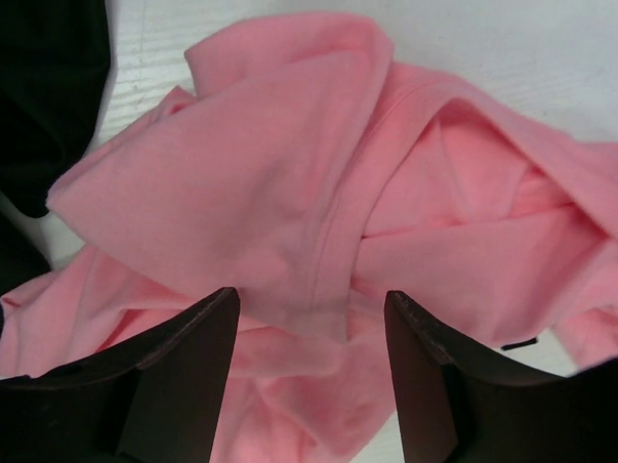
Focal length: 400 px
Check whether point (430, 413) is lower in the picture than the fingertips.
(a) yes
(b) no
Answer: a
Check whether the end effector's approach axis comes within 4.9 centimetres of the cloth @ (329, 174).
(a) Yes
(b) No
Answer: a
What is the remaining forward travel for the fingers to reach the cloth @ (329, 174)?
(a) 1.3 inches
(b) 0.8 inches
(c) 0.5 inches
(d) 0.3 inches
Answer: a
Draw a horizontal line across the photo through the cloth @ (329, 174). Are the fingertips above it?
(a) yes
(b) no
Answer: b
